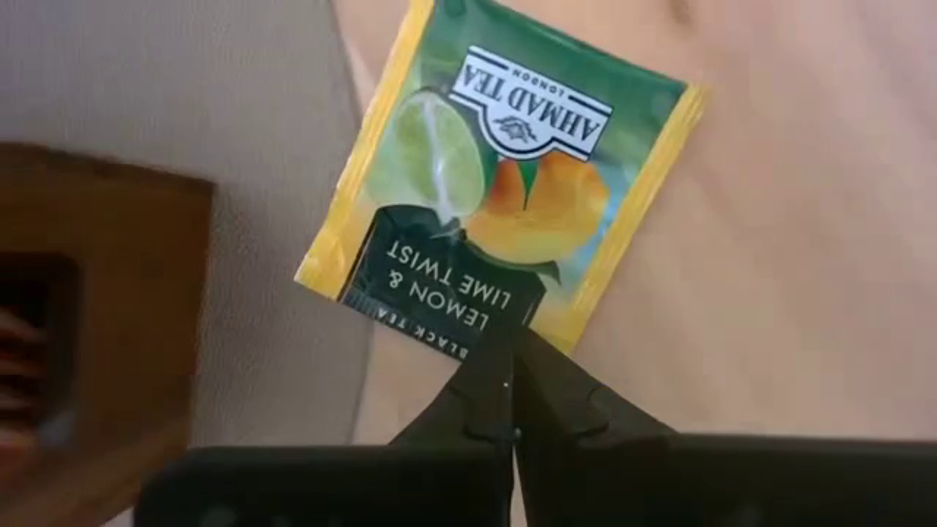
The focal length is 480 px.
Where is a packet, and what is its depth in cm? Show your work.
Position in the image: (521, 138)
Edges: (433, 346), (565, 35)
Span in the image = √((565 − 433)² + (346 − 35)²) = 338 px
Real span ≈ 7.0 cm
Distance from the camera = focal length × real span / span in the image = 480 × 7.0 / 338 = 9.9 cm
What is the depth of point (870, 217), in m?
0.09
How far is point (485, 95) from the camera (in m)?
0.10
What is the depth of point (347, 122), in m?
0.10
